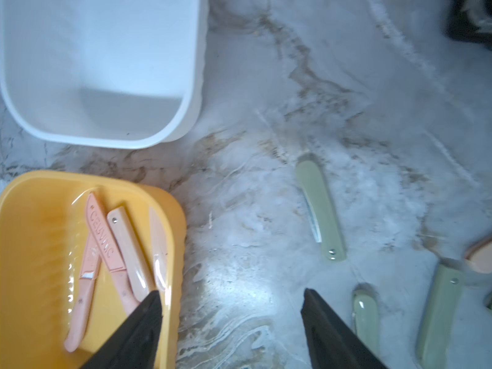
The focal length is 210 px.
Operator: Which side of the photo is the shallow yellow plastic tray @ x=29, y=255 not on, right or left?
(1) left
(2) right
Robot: (2)
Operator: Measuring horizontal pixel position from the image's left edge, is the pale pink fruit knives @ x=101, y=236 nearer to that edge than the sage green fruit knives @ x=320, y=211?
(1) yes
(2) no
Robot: (1)
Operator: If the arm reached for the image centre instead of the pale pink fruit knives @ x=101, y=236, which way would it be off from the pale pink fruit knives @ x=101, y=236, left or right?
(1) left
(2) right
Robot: (2)
